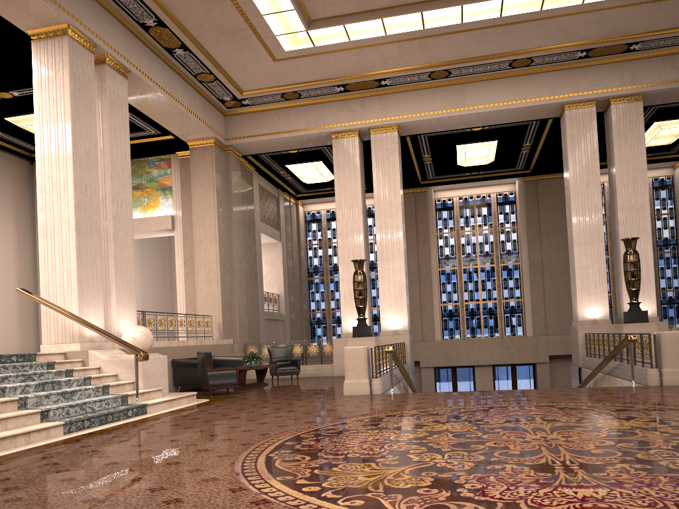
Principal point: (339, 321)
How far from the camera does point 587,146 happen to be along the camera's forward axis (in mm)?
13995

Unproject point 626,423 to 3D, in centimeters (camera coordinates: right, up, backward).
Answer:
(274, -98, -558)

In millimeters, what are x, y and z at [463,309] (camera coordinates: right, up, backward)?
(4597, 435, -21717)

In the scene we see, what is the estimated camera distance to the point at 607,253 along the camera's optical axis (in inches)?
816

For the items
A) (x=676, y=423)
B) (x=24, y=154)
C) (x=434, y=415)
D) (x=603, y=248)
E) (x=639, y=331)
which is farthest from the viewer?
(x=24, y=154)

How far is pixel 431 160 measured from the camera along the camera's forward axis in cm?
1872

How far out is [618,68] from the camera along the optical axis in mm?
13719

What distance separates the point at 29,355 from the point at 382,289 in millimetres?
8585

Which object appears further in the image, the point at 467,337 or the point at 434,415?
the point at 467,337

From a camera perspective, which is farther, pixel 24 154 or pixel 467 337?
pixel 467 337

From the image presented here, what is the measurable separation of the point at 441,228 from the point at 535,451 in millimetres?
18155

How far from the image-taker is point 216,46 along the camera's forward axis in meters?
12.5

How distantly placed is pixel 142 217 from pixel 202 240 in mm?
2488

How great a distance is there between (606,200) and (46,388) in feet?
63.5

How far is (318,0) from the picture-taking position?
11.2 meters

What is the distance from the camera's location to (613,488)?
11.1 ft

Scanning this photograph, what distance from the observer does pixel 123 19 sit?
11054mm

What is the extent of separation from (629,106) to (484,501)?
44.7 feet

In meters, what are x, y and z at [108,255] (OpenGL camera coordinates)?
(-4.19, 1.20, -10.59)

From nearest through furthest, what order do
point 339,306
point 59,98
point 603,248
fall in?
point 59,98, point 603,248, point 339,306

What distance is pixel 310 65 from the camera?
13563mm

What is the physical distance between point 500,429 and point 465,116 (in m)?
11.0

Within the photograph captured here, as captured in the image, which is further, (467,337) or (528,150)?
(467,337)
